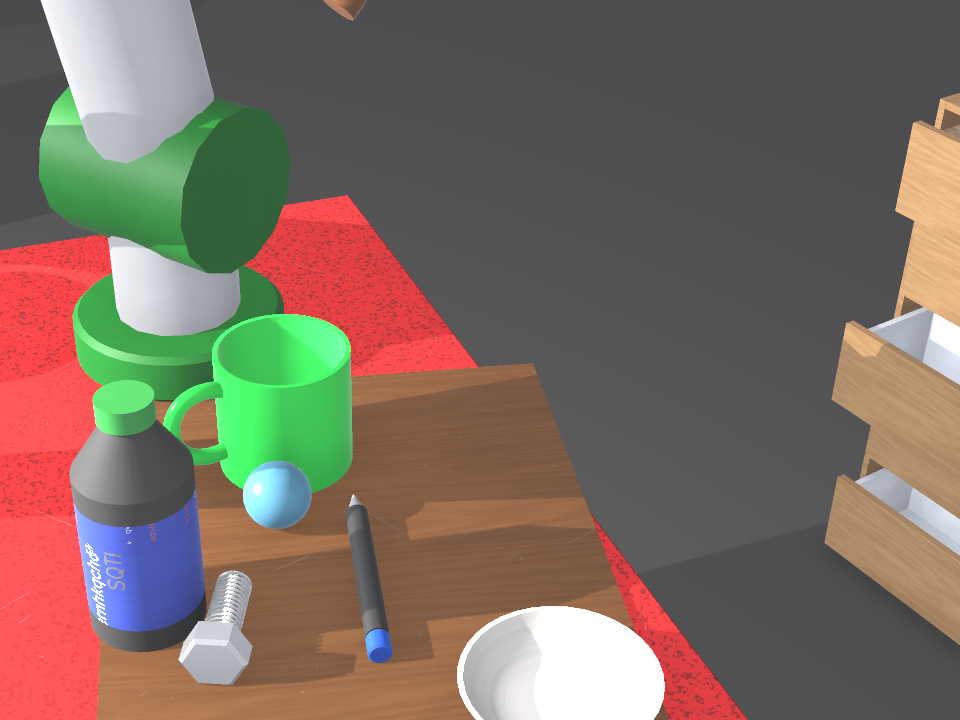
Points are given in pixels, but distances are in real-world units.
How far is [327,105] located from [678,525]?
1.545 metres

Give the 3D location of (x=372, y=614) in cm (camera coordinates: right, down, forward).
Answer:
(-5.8, 13.7, 80.3)

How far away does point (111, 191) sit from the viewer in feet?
3.040

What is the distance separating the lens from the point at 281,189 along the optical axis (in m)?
0.985

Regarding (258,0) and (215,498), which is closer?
(215,498)

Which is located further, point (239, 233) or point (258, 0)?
point (258, 0)

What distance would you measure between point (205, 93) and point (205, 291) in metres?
0.135

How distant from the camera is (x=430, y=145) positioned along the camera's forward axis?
122.33 inches

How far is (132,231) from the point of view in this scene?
0.938m

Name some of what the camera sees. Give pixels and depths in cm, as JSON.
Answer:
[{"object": "bottle", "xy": [138, 524], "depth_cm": 74.6}, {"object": "mug", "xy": [277, 412], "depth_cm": 87.2}]

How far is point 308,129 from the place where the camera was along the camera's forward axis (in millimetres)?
3155

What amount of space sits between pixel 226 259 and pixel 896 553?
4.070ft

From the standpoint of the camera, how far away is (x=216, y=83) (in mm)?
3347

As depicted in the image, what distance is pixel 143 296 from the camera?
0.977 metres

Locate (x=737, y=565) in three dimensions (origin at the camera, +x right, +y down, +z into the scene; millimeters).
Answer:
(347, 277, 2015)

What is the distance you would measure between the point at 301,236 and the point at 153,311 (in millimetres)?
232

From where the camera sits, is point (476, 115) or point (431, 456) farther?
point (476, 115)

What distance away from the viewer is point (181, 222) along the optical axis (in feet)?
2.970
